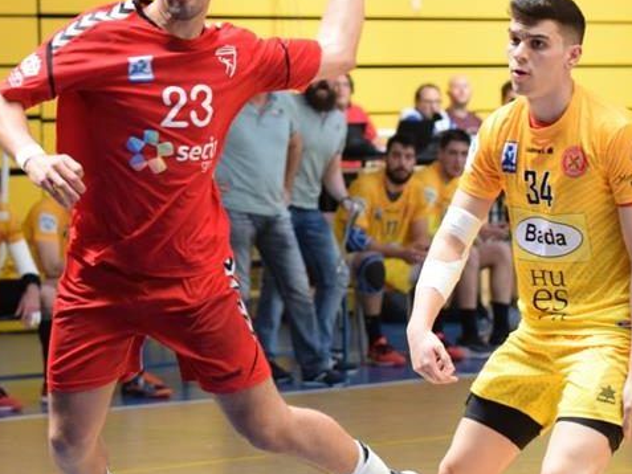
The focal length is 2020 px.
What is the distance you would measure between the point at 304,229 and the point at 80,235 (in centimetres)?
727

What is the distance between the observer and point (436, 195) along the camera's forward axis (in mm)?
14003

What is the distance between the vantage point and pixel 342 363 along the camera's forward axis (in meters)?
13.2

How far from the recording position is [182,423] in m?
11.1

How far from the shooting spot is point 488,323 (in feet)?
50.6

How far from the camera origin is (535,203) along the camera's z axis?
5416 millimetres

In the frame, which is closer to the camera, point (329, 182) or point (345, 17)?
point (345, 17)

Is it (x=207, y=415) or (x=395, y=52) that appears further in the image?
(x=395, y=52)

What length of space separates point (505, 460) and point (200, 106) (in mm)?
1267

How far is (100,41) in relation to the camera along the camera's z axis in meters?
5.47

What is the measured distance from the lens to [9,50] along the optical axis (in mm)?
16044

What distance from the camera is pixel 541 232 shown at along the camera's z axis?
17.8 feet

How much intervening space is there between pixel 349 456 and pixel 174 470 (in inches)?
140

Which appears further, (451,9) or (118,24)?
(451,9)

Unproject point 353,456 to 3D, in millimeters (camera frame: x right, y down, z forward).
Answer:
(109, 648, 6003)

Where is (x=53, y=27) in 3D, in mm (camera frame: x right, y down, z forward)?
(-2107, -1687, 16191)

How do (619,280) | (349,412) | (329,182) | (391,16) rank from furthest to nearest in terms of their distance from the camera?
(391,16) > (329,182) > (349,412) > (619,280)

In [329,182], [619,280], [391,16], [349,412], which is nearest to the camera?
[619,280]

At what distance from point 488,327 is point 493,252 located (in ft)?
3.79

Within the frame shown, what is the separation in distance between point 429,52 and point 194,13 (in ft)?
42.5

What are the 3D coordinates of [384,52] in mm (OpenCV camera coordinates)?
(613, -1646, 18035)

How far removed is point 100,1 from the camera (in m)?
16.3

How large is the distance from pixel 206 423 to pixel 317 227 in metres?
2.18
